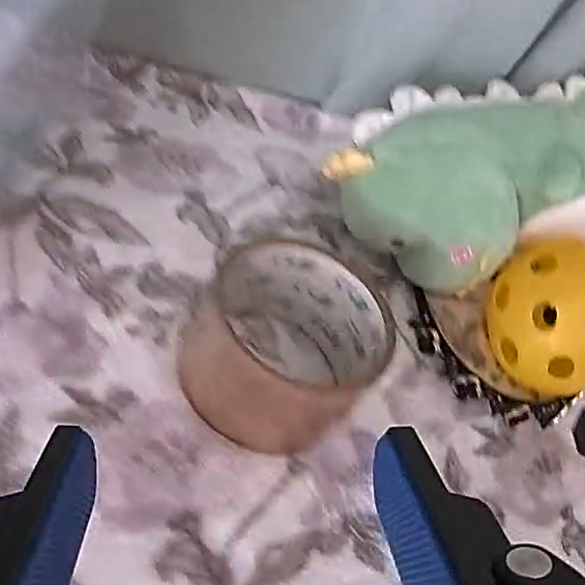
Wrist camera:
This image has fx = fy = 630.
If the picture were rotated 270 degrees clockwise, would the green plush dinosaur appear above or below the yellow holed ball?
Below
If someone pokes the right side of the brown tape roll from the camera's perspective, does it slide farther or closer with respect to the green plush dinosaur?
Farther
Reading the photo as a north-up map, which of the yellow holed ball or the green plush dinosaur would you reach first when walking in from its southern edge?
The yellow holed ball
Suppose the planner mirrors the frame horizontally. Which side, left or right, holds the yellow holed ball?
Left
